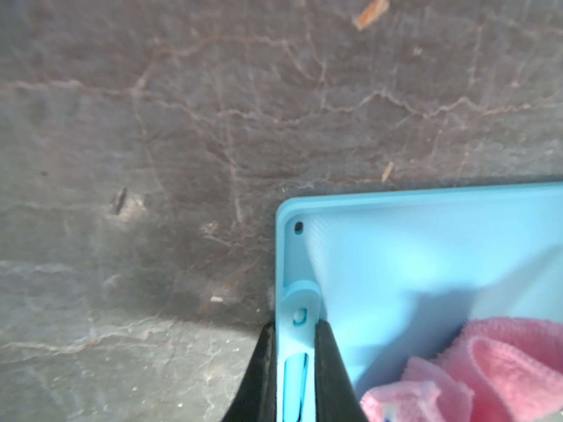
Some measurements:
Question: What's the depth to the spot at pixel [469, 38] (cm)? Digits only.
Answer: 5.8

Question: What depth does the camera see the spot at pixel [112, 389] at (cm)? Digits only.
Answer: 9.7

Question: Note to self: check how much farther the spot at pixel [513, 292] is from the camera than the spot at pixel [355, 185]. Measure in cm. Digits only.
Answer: 3.2

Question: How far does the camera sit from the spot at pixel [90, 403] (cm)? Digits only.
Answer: 9.8

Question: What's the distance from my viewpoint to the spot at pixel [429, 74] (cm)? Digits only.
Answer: 6.1

